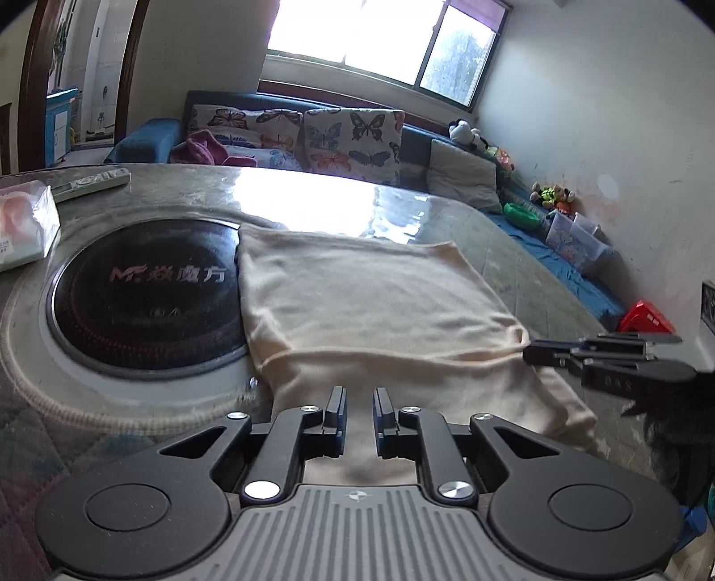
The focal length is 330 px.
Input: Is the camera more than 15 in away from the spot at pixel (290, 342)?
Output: No.
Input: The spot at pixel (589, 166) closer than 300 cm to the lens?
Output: Yes.
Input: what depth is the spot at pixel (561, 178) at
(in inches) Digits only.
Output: 78.8
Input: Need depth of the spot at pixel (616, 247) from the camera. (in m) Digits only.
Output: 1.649
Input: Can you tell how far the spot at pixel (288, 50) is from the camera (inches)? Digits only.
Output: 76.5
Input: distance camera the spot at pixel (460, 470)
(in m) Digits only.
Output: 0.067
